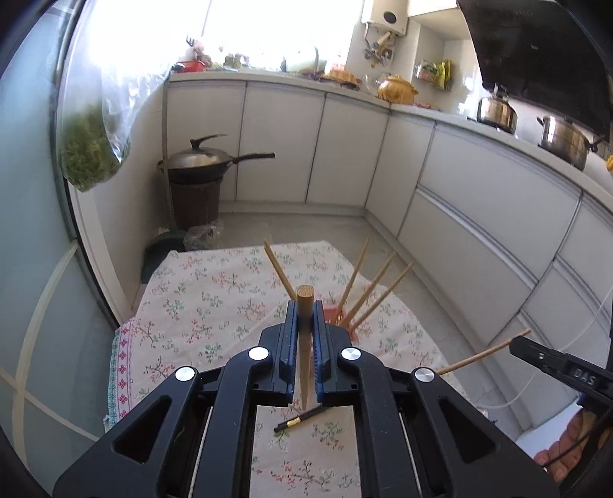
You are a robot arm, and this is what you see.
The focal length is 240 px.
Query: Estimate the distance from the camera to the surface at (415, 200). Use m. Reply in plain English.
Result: That's 1.044 metres.
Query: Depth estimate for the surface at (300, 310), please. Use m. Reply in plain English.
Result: Approximately 0.113 metres.
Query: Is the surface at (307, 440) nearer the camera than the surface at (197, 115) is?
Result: Yep.
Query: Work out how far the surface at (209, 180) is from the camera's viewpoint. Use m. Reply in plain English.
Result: It's 0.871 metres away.
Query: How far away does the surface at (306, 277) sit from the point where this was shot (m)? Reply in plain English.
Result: I'd say 0.551 metres.
